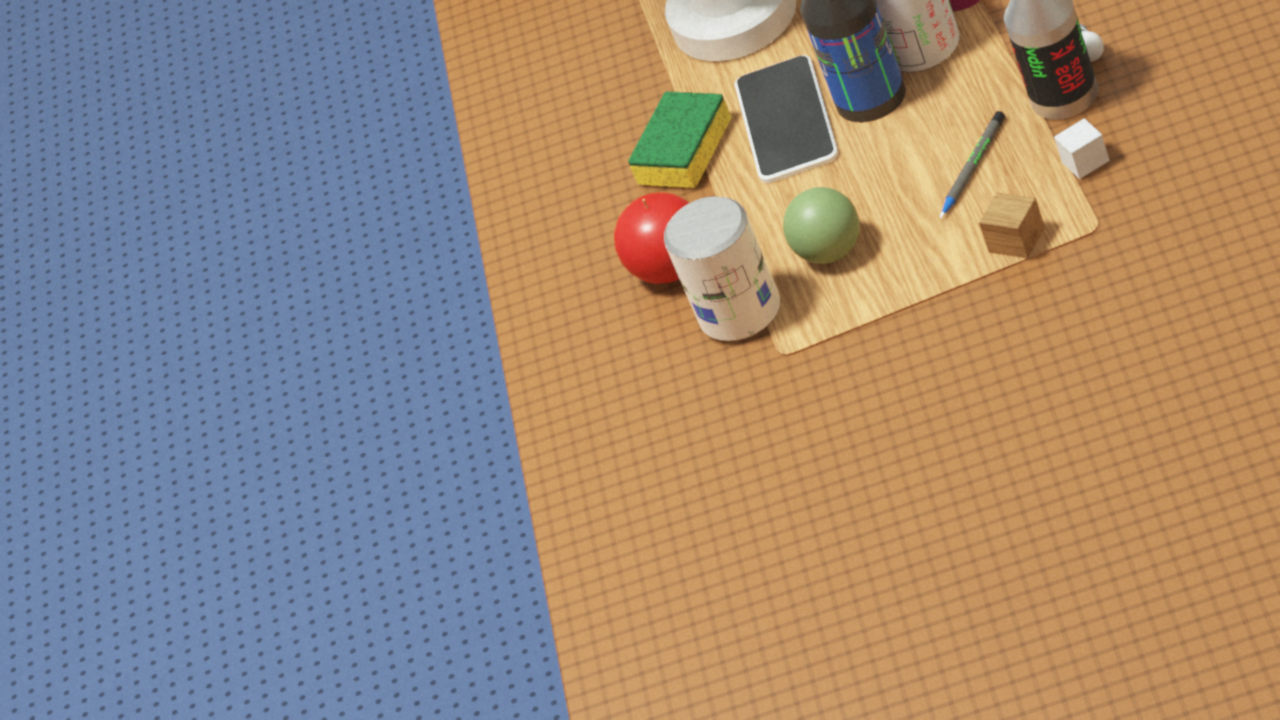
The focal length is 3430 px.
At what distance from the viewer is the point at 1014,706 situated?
259.2 cm

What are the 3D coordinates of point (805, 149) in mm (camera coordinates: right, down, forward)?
(149, -190, 3091)

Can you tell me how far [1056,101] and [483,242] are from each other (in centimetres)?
54.4

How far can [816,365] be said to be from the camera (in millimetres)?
2911

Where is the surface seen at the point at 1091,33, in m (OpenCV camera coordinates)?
(0.403, -0.291, 3.056)

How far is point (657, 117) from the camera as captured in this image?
3.15 m

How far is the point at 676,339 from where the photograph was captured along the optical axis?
2.99m

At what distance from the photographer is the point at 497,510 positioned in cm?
416.6

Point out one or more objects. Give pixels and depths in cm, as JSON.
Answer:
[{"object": "can", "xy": [722, 268], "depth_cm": 289.5}, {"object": "cube", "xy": [1012, 225], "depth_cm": 289.6}]

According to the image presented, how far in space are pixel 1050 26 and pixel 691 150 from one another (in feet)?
1.17

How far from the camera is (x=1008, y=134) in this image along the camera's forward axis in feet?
9.95

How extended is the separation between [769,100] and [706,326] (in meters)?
0.29

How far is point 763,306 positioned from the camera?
2941 mm

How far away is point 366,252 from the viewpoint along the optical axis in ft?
15.03

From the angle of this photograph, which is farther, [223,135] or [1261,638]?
[223,135]

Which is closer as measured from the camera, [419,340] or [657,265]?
[657,265]

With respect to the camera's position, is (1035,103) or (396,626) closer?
(1035,103)

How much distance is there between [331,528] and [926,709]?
5.664 feet
